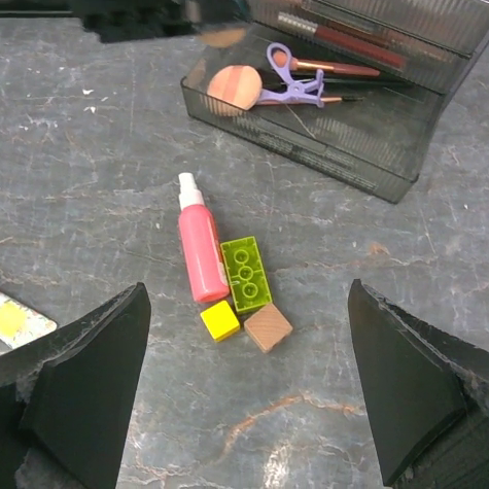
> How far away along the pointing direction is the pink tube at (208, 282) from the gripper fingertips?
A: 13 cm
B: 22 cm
A
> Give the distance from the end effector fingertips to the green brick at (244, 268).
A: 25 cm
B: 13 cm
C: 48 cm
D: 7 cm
A
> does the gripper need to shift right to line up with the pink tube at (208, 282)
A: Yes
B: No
B
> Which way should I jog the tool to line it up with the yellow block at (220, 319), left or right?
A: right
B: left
B
